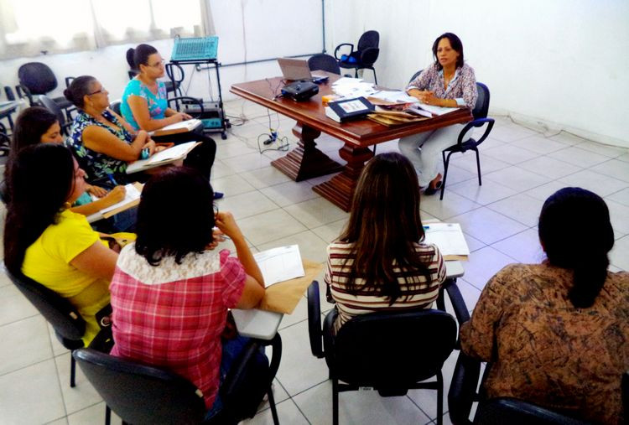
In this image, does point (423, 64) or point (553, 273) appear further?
point (423, 64)

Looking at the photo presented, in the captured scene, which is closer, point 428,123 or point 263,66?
point 428,123

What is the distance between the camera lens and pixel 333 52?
23.4 ft

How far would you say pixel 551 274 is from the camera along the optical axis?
106 centimetres

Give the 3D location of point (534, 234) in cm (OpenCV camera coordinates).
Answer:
(148, 15, 292)

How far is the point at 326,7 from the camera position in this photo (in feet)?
22.4

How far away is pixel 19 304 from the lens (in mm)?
2451

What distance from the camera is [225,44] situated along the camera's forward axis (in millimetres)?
6188

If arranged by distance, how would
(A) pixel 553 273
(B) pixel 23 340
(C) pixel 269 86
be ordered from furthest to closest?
1. (C) pixel 269 86
2. (B) pixel 23 340
3. (A) pixel 553 273

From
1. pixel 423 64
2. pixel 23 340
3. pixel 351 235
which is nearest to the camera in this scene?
pixel 351 235

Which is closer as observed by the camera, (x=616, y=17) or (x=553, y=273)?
(x=553, y=273)

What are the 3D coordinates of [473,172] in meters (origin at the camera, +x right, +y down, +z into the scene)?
(1.42, -0.36, 3.89)

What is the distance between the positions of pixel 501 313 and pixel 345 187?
230 centimetres

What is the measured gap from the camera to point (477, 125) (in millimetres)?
3229

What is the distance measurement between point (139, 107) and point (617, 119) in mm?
4393

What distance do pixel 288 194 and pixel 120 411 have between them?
254 centimetres

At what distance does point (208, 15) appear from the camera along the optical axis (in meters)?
5.81

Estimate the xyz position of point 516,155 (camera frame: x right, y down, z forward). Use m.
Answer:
(1.97, -0.56, 4.23)

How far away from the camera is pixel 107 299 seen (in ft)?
5.28

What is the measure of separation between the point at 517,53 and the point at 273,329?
4.89m

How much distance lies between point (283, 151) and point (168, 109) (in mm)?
1314

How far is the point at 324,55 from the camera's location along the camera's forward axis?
4.68 m

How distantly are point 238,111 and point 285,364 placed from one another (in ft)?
14.8
